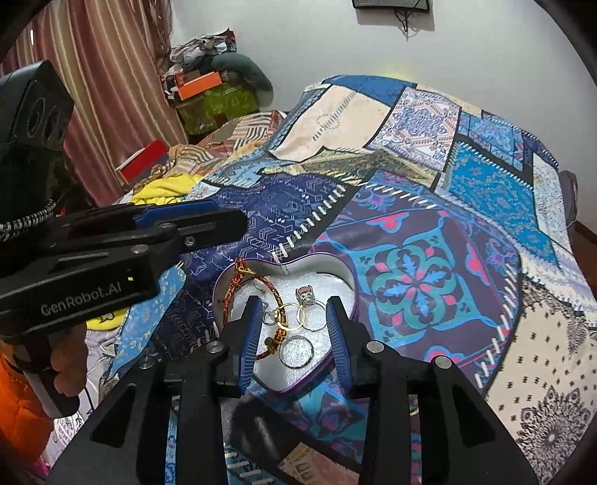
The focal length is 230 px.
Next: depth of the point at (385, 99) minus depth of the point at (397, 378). 0.405 m
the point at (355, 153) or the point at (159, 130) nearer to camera the point at (355, 153)
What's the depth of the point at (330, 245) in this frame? 0.194 m
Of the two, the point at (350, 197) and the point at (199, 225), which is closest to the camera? the point at (199, 225)
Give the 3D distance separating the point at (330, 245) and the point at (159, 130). 1.788 m
